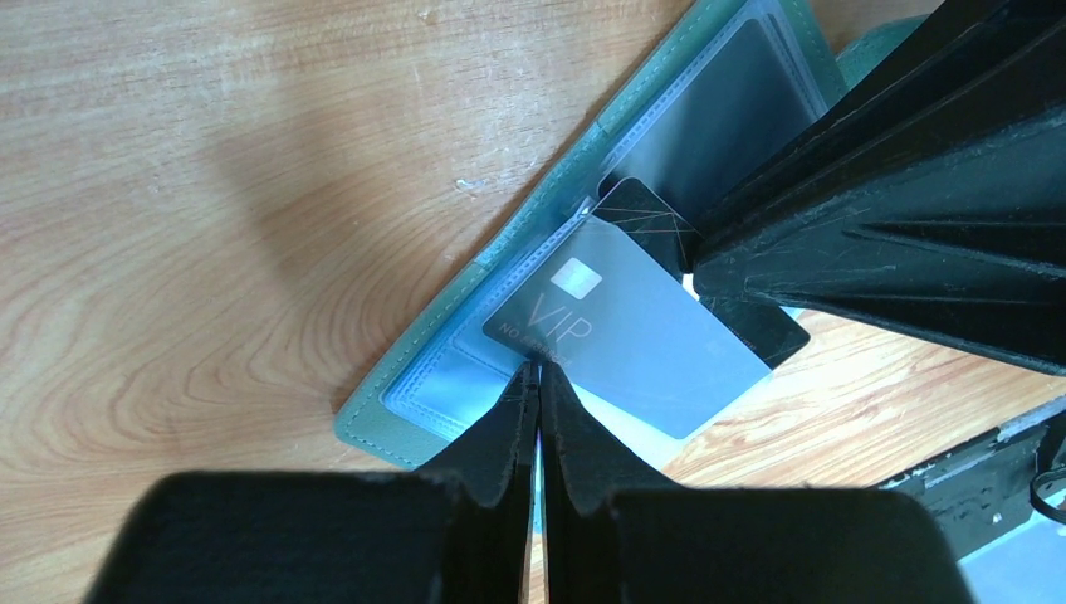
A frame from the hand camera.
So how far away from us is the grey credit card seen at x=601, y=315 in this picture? 5.6 inches
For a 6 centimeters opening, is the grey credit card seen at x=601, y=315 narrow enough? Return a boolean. true
